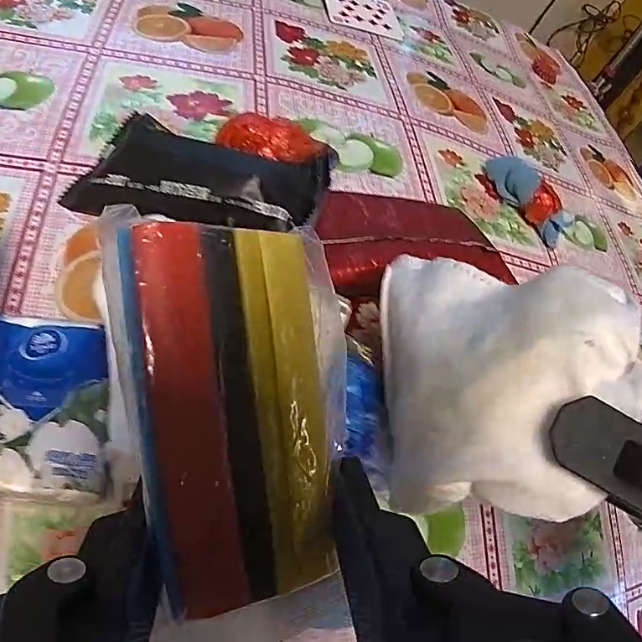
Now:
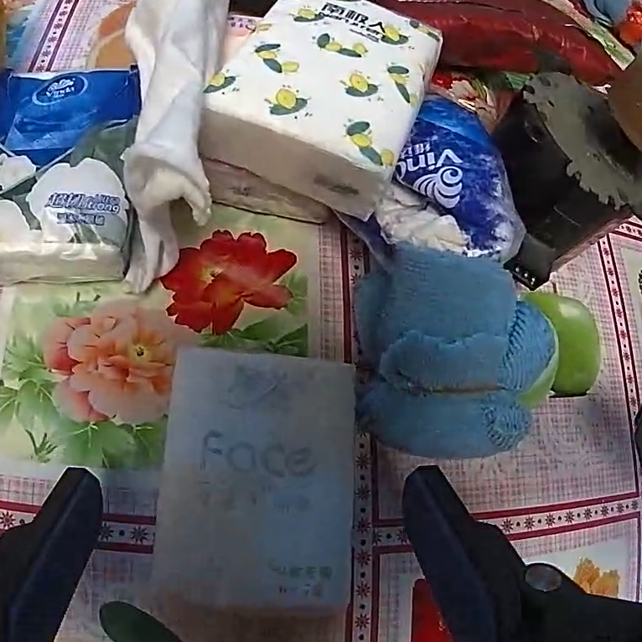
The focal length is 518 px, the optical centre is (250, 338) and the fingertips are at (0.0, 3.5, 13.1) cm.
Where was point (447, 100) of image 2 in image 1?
[351, 353]
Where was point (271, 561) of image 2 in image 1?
out of view
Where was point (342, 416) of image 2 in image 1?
[259, 607]
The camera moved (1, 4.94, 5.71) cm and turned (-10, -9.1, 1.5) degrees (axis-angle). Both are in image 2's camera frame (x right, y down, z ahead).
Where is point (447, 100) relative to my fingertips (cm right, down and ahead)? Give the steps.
Match in image 1: (351, 353)
Lens distortion: too large to triangulate
Depth: about 15.5 cm
Right of the camera: about 6.8 cm
Down from the camera: about -8.1 cm
Offset = (right, down, depth) - fingertips = (6.8, -8.1, 15.5) - (0.0, 3.5, 13.1) = (6.8, -11.6, 2.4) cm
Between the fingers? no
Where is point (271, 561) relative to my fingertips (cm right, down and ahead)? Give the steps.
Match in image 1: out of view, so can't triangulate
Depth: about 11.4 cm
Right of the camera: about 0.5 cm
Down from the camera: about 5.2 cm
Offset = (right, down, depth) - fingertips = (0.5, 5.2, 11.4) - (0.0, 3.5, 13.1) = (0.5, 1.7, -1.7) cm
Between the fingers? maybe
